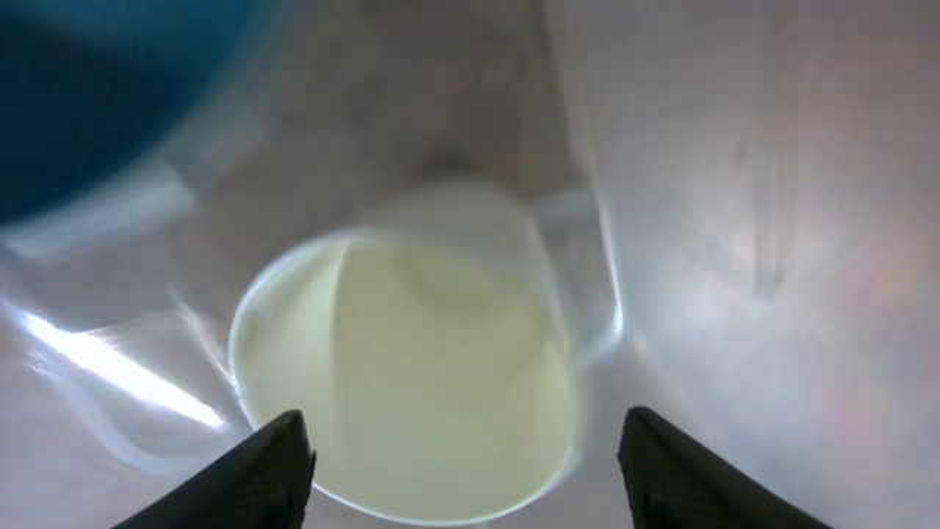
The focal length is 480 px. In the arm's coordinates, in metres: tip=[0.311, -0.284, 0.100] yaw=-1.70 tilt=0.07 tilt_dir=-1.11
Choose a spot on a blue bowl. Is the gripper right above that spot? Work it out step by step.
Blue bowl: pixel (112, 63)
Where the gripper would land: (454, 242)
Error right in the image ≈ -0.115 m
Error up in the image ≈ 0.067 m
Image right, in the arm's axes = (cos(yaw), sin(yaw)) = (cos(-1.70), sin(-1.70)) = (-0.129, -0.992)
Image up, in the arm's axes = (-sin(yaw), cos(yaw)) = (0.992, -0.129)
Move = error right × image right + error up × image up = -0.115 × (-0.129, -0.992) + 0.067 × (0.992, -0.129) = (0.081, 0.105) m
New position = tip + move = (0.311, -0.284) + (0.081, 0.105) = (0.392, -0.179) m
Length of the move = √(0.081² + 0.105²) = 0.133 m
Lined up (within 0.02 m)? 0.133 ≥ 0.02, so no
